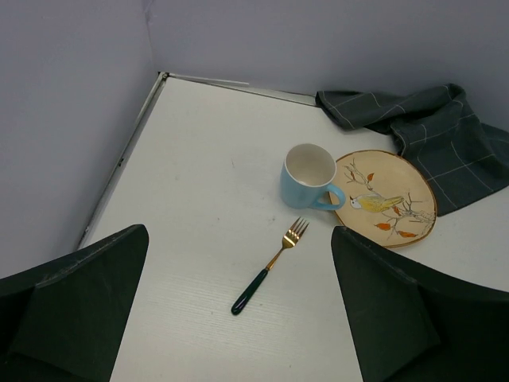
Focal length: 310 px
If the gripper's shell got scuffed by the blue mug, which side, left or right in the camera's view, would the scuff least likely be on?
left
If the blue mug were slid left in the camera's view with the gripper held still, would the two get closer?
yes
